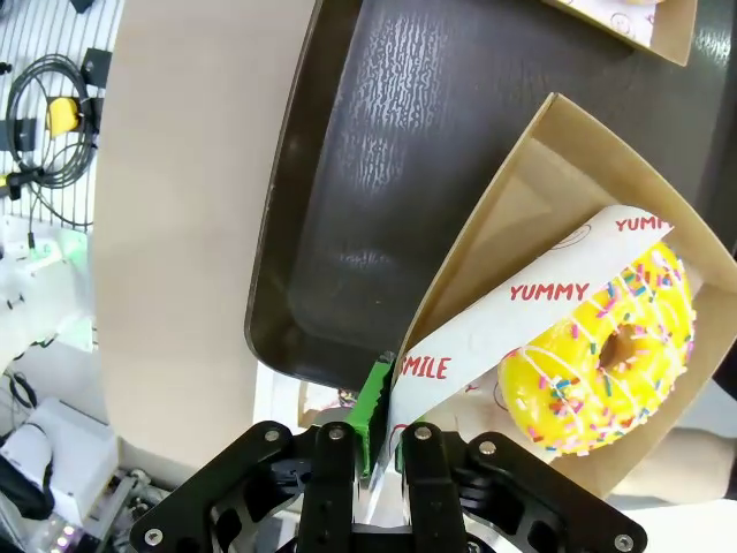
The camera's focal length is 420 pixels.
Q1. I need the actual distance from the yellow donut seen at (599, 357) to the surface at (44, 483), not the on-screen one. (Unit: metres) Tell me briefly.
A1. About 2.044 m apart.

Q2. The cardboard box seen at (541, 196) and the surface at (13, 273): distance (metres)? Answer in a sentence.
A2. It comes to 0.752 m.

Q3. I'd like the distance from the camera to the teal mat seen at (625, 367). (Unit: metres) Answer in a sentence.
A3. I don't see a teal mat.

